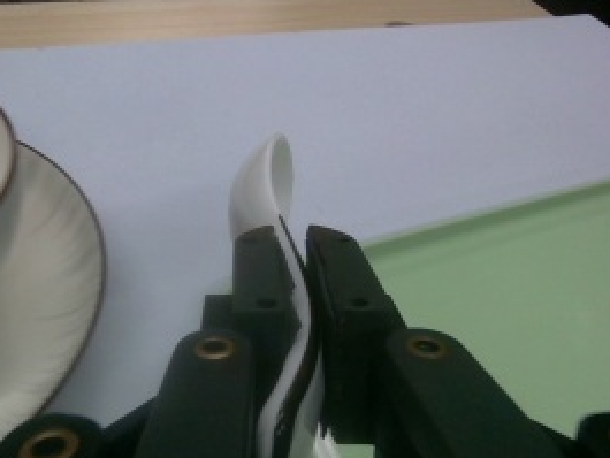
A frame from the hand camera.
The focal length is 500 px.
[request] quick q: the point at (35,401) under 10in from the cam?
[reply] yes
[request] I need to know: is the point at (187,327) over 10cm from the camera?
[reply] yes
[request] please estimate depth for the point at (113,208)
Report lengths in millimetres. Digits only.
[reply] 249
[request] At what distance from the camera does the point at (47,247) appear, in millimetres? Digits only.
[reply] 210
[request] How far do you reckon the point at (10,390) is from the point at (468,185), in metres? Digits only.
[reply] 0.289
